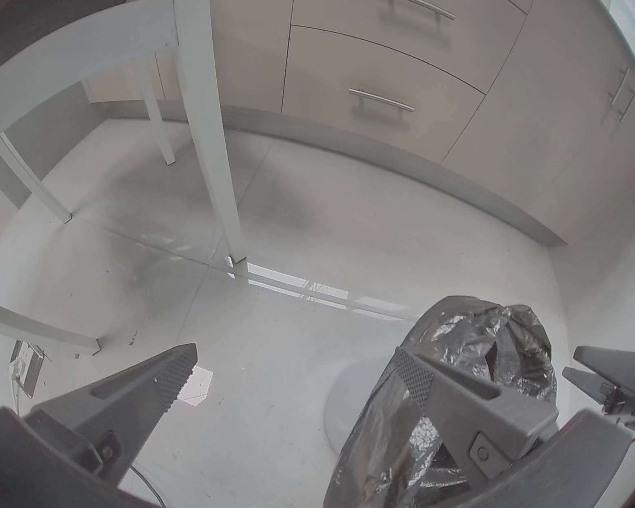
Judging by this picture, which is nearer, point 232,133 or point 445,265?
point 445,265

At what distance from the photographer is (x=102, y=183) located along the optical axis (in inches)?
15.34

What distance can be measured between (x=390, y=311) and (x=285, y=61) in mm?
589

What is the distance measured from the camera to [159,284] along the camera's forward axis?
0.330 metres

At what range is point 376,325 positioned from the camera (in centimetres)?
39.4

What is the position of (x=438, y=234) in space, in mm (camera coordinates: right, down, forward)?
(341, -52, 555)

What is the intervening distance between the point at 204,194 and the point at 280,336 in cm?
36.5

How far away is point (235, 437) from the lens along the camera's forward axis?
251 mm

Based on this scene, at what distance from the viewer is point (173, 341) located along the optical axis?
29.5 cm

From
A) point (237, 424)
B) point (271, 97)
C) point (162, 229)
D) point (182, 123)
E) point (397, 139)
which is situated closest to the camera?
point (237, 424)

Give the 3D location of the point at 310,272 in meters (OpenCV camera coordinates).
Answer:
(-0.014, 0.037, 0.416)

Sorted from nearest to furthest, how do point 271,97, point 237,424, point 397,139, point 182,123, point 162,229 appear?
point 237,424 → point 162,229 → point 271,97 → point 397,139 → point 182,123

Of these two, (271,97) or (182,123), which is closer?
(271,97)

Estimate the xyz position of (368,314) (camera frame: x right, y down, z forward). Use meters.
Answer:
(0.100, 0.117, 0.402)

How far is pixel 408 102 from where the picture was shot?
0.407 m

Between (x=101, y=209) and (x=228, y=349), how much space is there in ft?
1.576

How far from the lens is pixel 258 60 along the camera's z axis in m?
0.364

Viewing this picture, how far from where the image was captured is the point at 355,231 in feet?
1.611

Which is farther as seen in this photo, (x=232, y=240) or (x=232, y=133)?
(x=232, y=133)

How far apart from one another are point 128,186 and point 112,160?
17.8 centimetres

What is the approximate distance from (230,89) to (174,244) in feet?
1.392

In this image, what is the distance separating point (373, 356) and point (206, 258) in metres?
0.366

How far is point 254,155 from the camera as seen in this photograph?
1.798 feet
